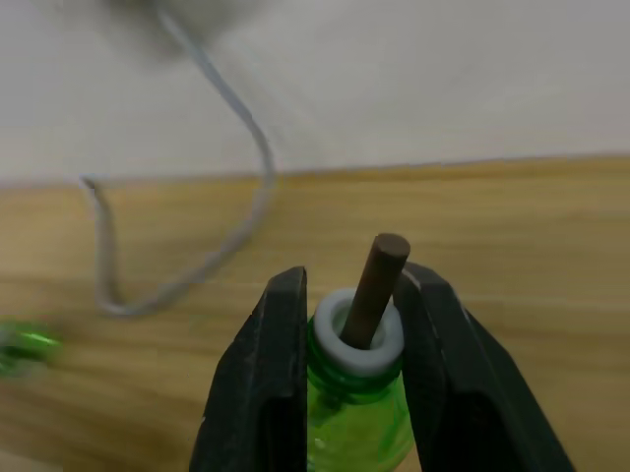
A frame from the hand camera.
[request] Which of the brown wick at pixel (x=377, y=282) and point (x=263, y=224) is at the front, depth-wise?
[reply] the brown wick at pixel (x=377, y=282)
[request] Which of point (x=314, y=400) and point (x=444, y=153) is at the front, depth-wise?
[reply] point (x=314, y=400)
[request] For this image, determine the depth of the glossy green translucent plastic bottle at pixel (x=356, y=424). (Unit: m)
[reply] about 0.085 meters
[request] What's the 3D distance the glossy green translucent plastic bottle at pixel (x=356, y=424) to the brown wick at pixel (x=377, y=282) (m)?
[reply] about 0.036 meters
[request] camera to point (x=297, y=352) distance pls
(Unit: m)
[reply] about 0.066 meters
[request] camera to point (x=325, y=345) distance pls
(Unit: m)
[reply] about 0.081 meters
